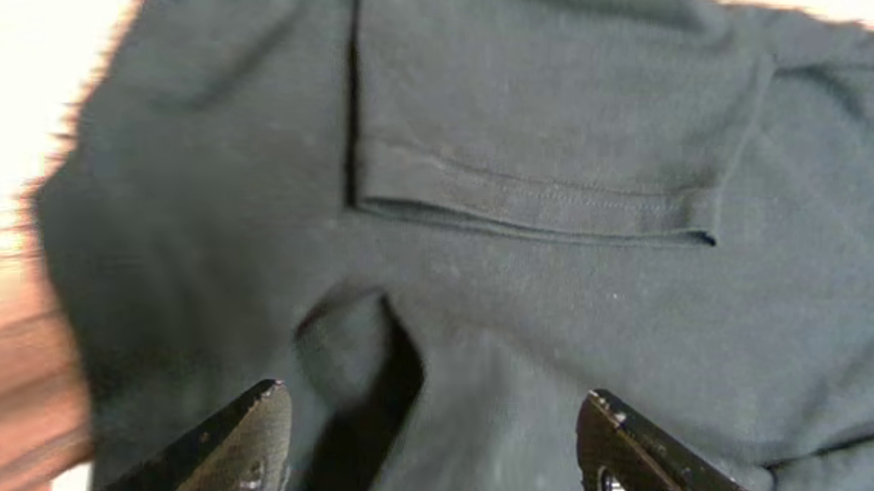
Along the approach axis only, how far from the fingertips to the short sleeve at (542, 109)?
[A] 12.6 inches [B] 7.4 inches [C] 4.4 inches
[C]
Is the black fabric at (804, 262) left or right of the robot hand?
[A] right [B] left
[A]
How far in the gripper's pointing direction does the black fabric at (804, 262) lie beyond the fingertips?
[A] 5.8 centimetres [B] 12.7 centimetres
[B]
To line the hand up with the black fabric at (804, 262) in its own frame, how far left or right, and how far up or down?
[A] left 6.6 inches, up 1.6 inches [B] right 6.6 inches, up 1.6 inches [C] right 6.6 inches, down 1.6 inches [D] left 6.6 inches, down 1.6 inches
[C]
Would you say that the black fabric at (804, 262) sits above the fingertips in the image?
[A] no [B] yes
[B]
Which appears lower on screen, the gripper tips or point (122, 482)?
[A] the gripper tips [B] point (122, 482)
[B]
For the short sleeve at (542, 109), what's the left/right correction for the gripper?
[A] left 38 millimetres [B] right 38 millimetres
[B]
